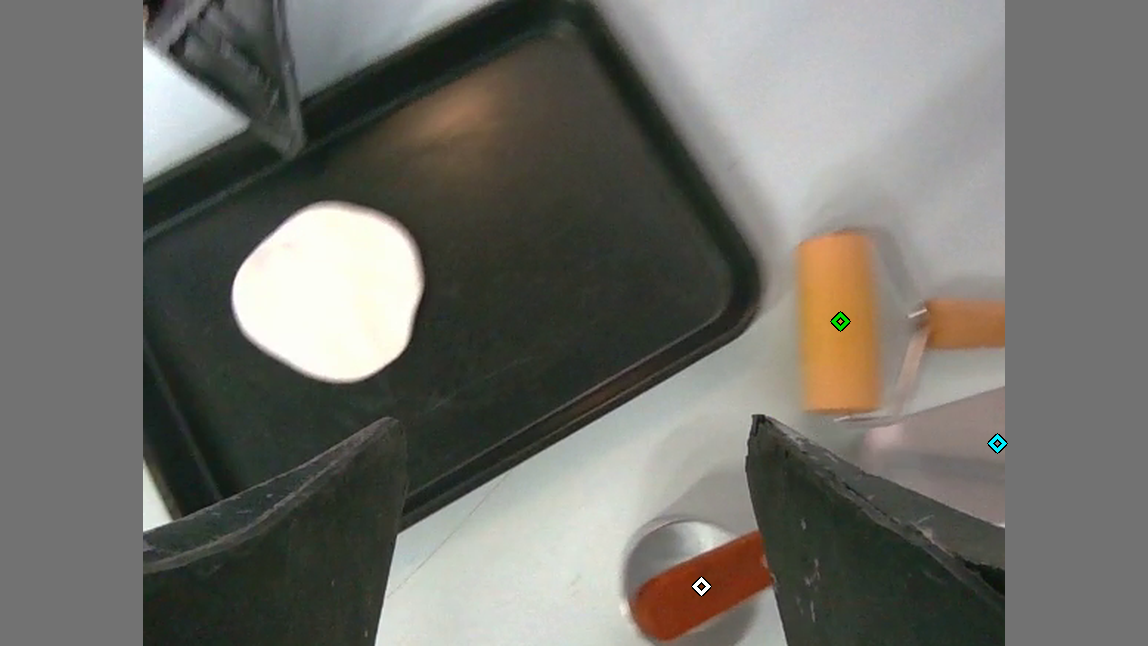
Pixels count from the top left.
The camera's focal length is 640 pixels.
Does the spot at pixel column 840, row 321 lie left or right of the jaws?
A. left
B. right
B
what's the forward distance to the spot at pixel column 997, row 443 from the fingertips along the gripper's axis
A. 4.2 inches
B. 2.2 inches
A
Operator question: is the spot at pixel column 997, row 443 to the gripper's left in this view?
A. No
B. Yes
A
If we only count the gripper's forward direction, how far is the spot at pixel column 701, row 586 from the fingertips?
0.4 inches
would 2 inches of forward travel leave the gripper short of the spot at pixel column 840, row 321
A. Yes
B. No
A
